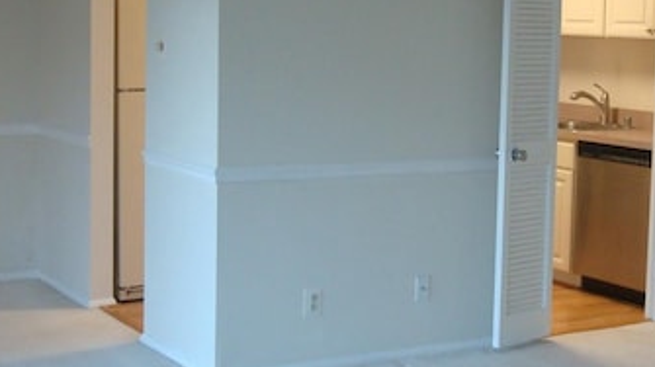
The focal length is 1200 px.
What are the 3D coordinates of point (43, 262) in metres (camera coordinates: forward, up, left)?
(6.96, -0.45, 1.61)

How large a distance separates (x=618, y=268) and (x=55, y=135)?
3175mm

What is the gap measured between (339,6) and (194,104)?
0.74 meters

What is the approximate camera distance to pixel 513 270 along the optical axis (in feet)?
18.1

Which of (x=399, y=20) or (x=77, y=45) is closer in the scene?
(x=399, y=20)

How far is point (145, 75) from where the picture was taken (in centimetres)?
598

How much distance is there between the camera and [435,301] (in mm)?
5452

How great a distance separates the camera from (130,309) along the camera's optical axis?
20.6 ft

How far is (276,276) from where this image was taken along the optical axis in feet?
16.7

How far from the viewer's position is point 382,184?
5245 mm

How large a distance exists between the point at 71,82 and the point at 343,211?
6.63 feet

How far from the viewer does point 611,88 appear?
7.17 meters

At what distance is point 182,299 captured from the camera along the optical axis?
5288 millimetres

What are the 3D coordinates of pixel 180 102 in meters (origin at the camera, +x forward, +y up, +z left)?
(5.21, 0.35, 0.63)

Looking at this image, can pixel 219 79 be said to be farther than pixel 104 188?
No

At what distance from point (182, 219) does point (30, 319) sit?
1.28 meters

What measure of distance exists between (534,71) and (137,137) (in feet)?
7.08

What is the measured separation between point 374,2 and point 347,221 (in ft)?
3.12

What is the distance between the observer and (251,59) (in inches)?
193

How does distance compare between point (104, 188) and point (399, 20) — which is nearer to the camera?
point (399, 20)

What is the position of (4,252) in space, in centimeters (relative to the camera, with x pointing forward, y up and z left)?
(700, -39, 184)
